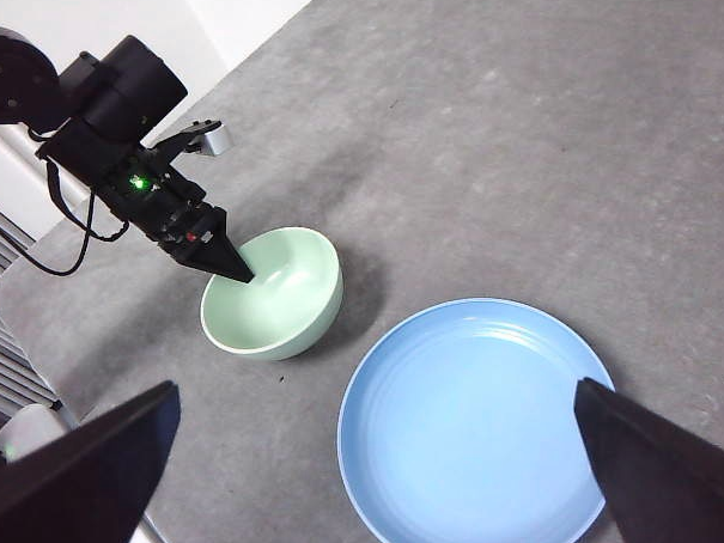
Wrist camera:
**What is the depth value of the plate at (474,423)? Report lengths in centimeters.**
The plate at (474,423) sits about 39 cm away.

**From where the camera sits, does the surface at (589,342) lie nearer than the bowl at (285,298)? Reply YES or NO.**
YES

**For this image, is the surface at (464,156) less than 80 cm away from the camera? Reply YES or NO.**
YES

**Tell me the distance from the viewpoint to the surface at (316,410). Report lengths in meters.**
It's 0.45 m away.

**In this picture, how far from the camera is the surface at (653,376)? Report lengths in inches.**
About 15 in from the camera.

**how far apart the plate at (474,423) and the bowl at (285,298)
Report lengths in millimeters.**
About 219 mm.

